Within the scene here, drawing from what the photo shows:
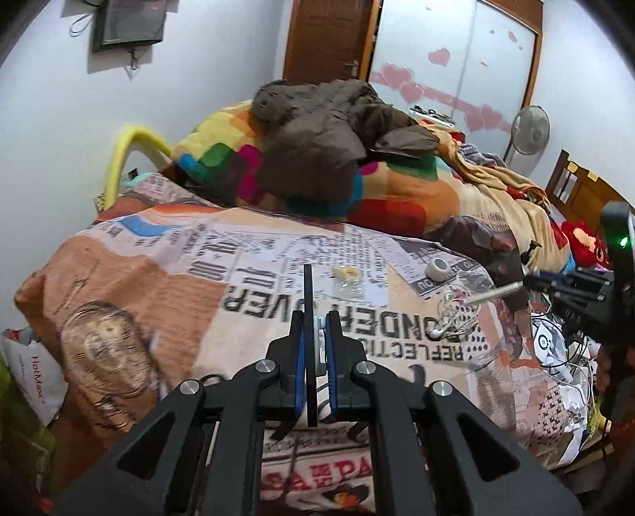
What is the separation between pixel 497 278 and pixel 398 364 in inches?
15.42

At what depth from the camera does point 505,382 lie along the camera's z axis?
0.793ft

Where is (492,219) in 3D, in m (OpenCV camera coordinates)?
(0.435, -0.095, 0.499)

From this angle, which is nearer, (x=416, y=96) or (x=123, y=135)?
(x=123, y=135)

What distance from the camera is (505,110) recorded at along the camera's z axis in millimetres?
1445

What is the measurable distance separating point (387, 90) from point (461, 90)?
0.670 m

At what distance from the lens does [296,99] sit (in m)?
0.502

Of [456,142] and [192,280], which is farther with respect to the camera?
[456,142]

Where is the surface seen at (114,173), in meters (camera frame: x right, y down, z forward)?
(-0.921, -0.385, 0.792)

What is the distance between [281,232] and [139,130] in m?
1.106

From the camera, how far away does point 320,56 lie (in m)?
2.017

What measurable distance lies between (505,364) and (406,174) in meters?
0.443

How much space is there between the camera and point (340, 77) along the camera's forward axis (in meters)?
2.142

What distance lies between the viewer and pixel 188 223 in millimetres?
398

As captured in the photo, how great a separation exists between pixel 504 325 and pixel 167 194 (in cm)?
86.3

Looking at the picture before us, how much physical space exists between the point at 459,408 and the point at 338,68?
2909 mm

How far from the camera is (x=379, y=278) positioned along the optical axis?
368 millimetres

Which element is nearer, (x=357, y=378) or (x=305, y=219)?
(x=357, y=378)

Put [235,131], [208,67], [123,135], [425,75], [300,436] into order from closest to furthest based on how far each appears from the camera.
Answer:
1. [300,436]
2. [235,131]
3. [123,135]
4. [208,67]
5. [425,75]

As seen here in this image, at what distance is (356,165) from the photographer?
1.374ft

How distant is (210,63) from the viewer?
119.1cm

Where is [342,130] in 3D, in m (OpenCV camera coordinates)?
(0.046, -0.239, 0.418)

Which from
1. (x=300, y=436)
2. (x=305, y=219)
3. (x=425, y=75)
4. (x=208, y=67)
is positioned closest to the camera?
(x=300, y=436)
